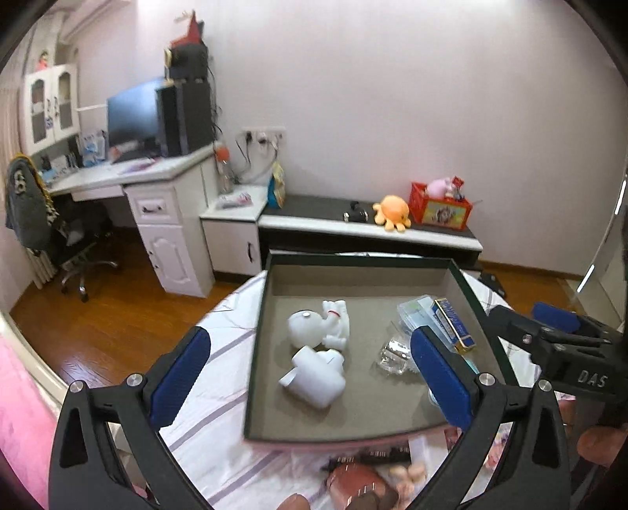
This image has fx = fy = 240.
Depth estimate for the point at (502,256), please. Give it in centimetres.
approximately 147.9 centimetres
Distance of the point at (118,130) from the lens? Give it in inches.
approximately 39.7 inches
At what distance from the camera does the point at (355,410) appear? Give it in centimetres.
approximately 21.0 centimetres
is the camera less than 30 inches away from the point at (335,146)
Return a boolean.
false
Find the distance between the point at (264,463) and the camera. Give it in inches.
approximately 6.4 inches
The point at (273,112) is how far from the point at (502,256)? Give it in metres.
approximately 1.941 metres
